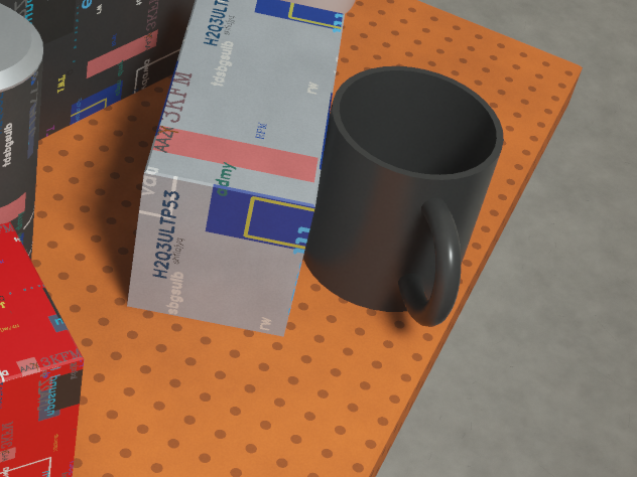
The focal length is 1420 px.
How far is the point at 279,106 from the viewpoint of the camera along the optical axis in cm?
57.4

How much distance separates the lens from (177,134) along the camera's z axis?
0.550 meters

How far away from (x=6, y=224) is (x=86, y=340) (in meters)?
0.085

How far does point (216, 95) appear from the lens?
0.572 meters

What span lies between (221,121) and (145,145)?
0.105 meters

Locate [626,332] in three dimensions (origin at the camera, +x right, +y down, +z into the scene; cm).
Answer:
(41.7, 12.8, 191.2)

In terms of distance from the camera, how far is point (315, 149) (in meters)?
0.558

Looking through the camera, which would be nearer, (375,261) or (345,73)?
(375,261)

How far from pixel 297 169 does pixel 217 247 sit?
1.73 inches

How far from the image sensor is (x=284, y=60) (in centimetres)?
59.6

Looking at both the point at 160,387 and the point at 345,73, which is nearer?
the point at 160,387

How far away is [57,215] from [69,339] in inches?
6.25

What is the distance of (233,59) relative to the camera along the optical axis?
590mm

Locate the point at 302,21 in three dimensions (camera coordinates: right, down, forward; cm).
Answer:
(-0.7, -9.5, 61.9)

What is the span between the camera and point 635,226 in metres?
2.075

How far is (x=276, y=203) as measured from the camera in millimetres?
536

